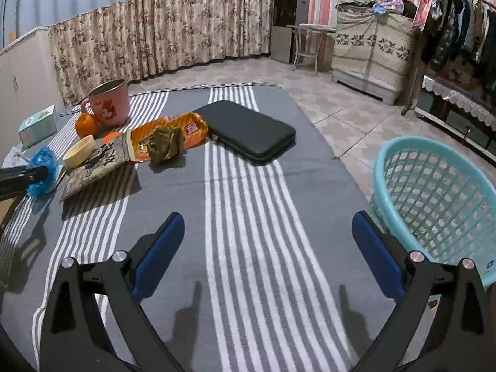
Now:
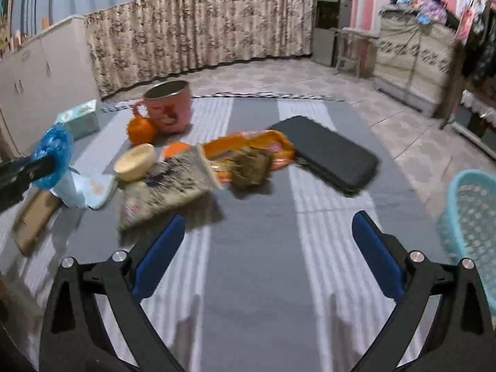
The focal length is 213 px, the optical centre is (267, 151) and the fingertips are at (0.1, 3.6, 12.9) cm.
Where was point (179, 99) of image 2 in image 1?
[116, 94]
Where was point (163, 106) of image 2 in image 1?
[103, 102]
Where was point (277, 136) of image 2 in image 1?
[195, 117]
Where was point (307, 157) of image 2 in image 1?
[219, 133]
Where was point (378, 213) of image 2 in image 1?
[287, 179]
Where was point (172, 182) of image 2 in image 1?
[101, 161]
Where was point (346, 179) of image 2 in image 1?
[256, 149]
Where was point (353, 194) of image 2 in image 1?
[264, 163]
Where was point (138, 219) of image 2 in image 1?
[72, 190]
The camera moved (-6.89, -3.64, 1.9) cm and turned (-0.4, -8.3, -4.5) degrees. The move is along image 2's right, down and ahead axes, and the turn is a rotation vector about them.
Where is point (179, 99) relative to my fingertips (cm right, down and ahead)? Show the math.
In image 1: (116, 94)
Lens distortion: too large to triangulate
Estimated depth ≈ 29.6 cm
Right of the camera ≈ -13.4 cm
Down from the camera ≈ -8.0 cm
Offset = (right, down, depth) − fingertips = (-13.4, -8.0, 29.6) − (0.1, 3.6, 12.9) = (-13.5, -11.6, 16.7) cm
If I closed now, would that point be between the fingertips? no
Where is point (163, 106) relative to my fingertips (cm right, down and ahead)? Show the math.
In image 1: (103, 102)
Lens distortion: too large to triangulate
Estimated depth ≈ 28.1 cm
Right of the camera ≈ -15.3 cm
Down from the camera ≈ -6.5 cm
Offset = (right, down, depth) − fingertips = (-15.3, -6.5, 28.1) − (0.1, 3.6, 12.9) = (-15.4, -10.1, 15.2) cm
If I closed now, would that point be between the fingertips? no
